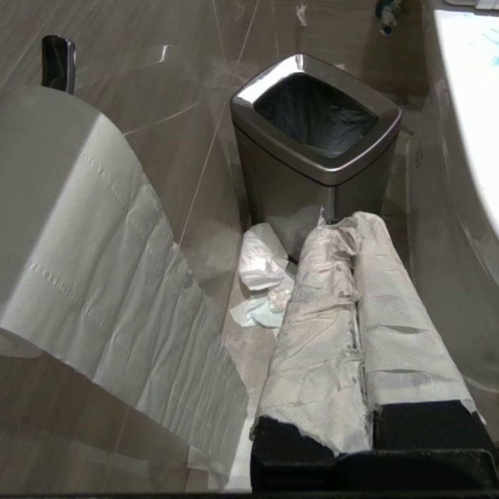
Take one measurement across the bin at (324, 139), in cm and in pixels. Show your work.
Physical size ≈ 27.2 cm
Endpoints: (245, 184), (392, 101)
Size in pixels = √((392 − 245)² + (184 − 101)²) = 169 px
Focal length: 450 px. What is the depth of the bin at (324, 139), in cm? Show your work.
Distance from the camera = focal length × physical size / size in pixels = 450 × 27.2 / 169 = 72.4 cm
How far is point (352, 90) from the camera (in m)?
0.692
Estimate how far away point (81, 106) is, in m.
0.190
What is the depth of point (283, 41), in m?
1.046
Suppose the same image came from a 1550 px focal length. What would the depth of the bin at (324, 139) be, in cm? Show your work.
Distance from the camera = focal length × physical size / size in pixels = 1550 × 27.2 / 169 = 249.5 cm
